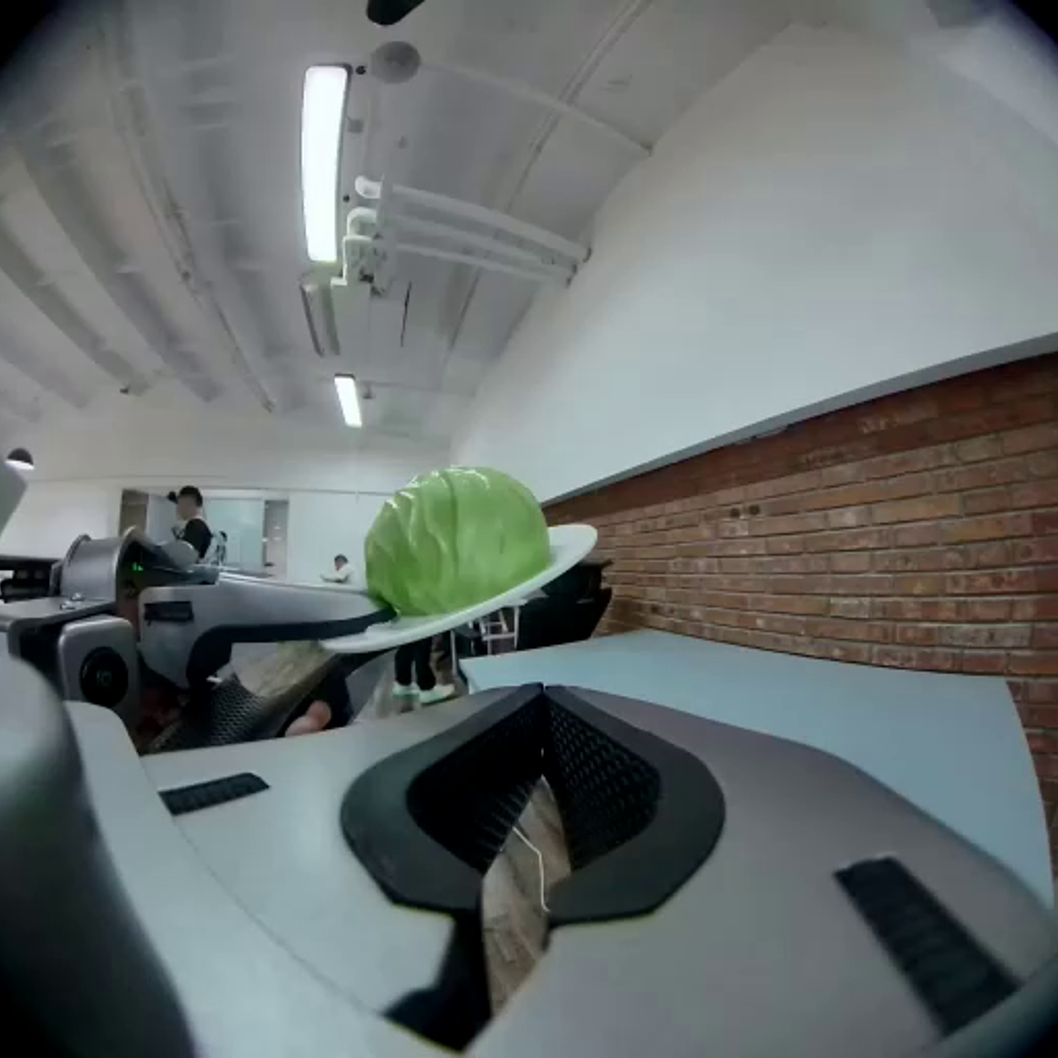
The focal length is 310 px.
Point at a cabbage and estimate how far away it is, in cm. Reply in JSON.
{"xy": [457, 536], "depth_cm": 12.4}
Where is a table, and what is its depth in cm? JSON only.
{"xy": [811, 693], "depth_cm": 49.3}
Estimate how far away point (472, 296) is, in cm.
208.2
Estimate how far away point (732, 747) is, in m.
0.062
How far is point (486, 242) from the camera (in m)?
1.336
